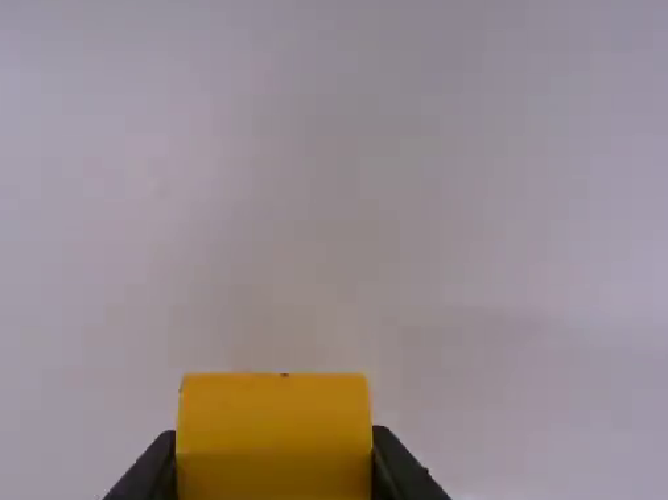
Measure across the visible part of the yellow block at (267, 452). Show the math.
Real span: about 3.1 cm
Edges: (176, 451), (370, 454)
Span in the image = sqrt((370 - 176)^2 + (454 - 451)^2) = 194 px
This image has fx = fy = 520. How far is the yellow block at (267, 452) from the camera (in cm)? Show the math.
Depth = focal length * real span / span in the image = 520 * 3.1 / 194 = 8.3 cm
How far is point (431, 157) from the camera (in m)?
0.127
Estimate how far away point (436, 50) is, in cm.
12.0
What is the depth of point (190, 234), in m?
0.135
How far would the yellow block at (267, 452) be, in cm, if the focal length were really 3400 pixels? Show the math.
Depth = focal length * real span / span in the image = 3400 * 3.1 / 194 = 54.3 cm
